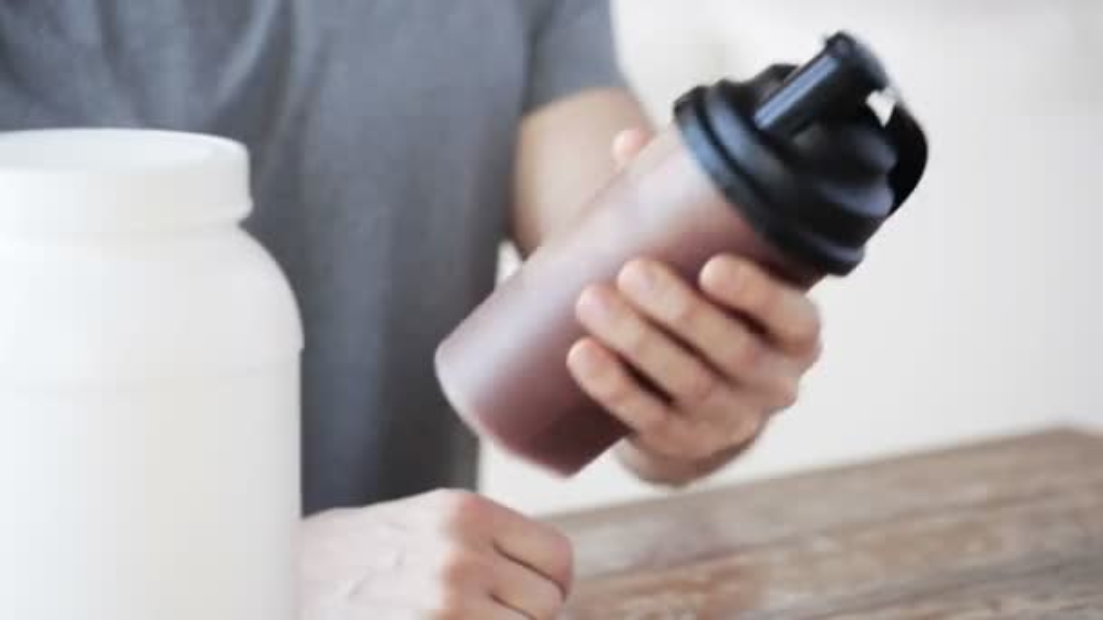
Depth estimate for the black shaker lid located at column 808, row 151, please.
924 mm

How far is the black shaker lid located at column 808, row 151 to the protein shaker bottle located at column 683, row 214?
63 mm

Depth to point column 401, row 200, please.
1392 mm

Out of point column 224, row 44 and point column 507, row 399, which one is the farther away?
point column 224, row 44

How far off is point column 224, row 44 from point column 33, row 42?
108 mm

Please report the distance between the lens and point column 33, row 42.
1253 mm

